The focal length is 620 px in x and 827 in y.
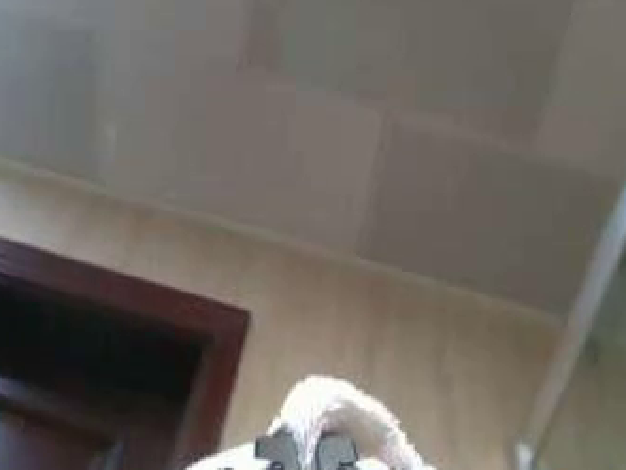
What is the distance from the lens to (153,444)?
113.1 cm

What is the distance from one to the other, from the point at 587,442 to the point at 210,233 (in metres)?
0.83

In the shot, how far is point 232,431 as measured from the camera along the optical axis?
105.5 centimetres

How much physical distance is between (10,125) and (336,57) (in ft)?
2.52

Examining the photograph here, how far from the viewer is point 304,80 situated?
49.36 inches

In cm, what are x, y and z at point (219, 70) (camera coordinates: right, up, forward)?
(-19.7, 25.6, 126.6)

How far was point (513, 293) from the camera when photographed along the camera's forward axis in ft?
4.62

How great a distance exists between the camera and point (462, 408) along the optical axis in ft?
3.94

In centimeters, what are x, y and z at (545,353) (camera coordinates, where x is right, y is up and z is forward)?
(49.7, -19.2, 134.8)

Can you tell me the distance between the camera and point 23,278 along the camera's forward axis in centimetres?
116.5

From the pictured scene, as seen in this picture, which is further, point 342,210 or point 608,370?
point 342,210

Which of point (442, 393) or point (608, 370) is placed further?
point (442, 393)

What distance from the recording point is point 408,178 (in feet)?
4.33

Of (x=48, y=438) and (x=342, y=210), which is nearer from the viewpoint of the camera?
(x=48, y=438)

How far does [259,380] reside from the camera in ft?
3.75

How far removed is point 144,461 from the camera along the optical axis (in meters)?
1.11

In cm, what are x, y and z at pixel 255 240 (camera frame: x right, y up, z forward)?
(-13.8, -1.0, 142.2)

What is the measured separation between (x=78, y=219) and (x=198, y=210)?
27.2 cm

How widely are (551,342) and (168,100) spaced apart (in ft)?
3.04

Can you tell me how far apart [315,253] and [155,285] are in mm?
385

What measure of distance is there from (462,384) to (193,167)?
67.4 centimetres
